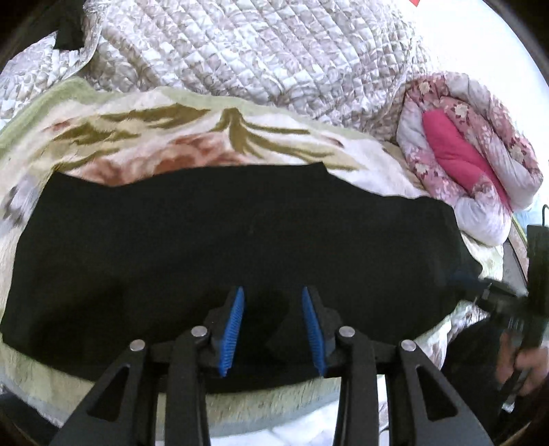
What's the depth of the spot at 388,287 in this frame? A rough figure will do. roughly 18 centimeters
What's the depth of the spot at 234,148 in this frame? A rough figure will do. roughly 26 centimeters
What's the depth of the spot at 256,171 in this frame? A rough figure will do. roughly 21 centimeters
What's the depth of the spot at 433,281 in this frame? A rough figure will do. roughly 21 centimeters
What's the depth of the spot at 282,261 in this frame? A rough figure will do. roughly 16 centimeters
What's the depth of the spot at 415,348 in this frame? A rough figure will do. roughly 6 centimeters
